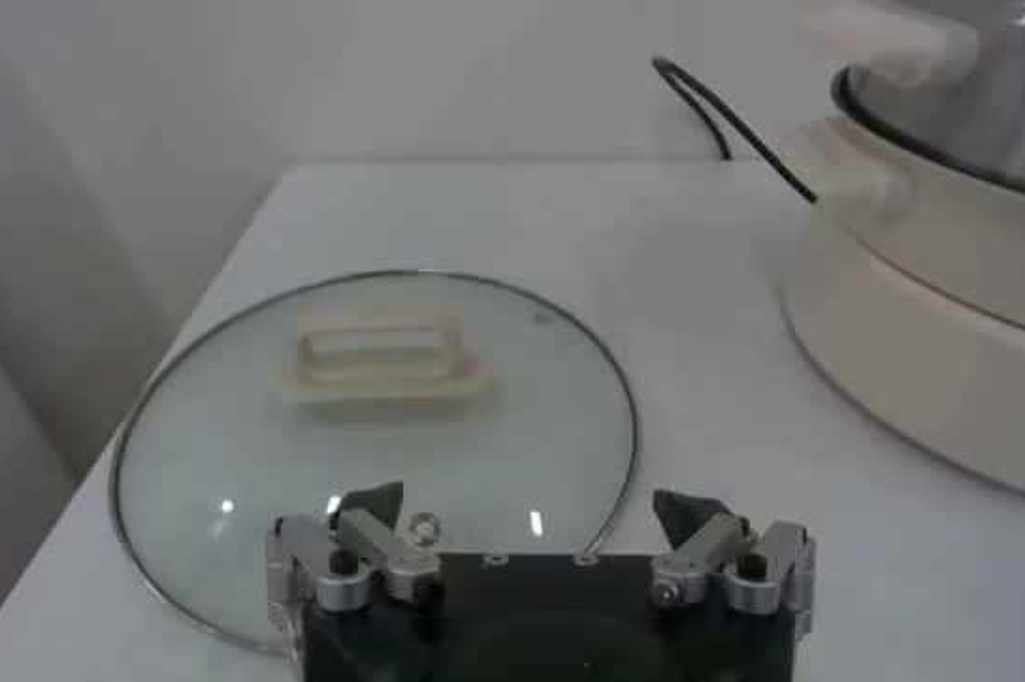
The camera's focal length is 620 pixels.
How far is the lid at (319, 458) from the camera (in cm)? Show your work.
Real size ≈ 27.9 cm
Endpoints: (116, 524), (615, 364)
Size in pixels = √((615 - 116)² + (524 - 364)²) = 524 px
Distance from the camera = focal length × real size / size in pixels = 620 × 27.9 / 524 = 33.0 cm
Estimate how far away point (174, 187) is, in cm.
64.7
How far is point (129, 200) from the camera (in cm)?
65.4
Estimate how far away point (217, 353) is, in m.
0.388
